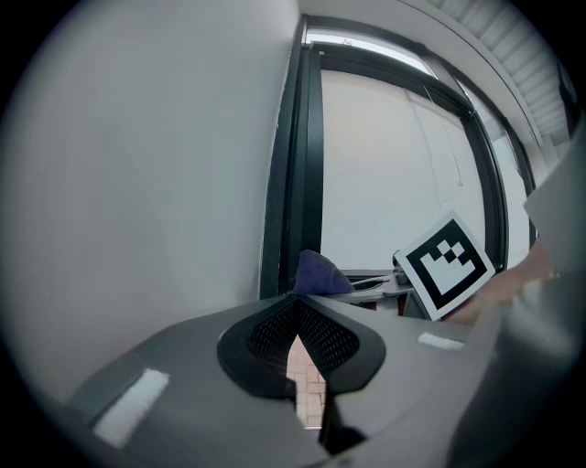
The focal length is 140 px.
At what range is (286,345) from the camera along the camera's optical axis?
3.40 inches

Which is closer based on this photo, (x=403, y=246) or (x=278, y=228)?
(x=278, y=228)

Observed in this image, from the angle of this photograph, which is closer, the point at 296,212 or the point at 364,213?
the point at 296,212

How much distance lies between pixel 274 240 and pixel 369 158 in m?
0.333

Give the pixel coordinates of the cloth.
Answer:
[320, 273]

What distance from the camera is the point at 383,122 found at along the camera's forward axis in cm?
32.4

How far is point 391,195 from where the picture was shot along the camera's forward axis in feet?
1.035

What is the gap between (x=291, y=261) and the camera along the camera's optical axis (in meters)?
0.234

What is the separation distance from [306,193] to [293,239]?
8.3 centimetres

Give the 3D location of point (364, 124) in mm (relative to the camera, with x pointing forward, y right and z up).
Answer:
(326, 212, 322)

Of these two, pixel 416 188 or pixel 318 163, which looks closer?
pixel 318 163

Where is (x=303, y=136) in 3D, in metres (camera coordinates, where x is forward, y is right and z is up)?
(0.243, 0.019, 0.190)

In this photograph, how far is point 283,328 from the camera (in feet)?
0.279

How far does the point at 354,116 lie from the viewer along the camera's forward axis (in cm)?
32.9

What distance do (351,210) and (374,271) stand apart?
0.524ft

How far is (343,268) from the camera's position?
316 mm

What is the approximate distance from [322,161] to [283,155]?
0.241ft

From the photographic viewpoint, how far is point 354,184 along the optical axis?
12.64 inches
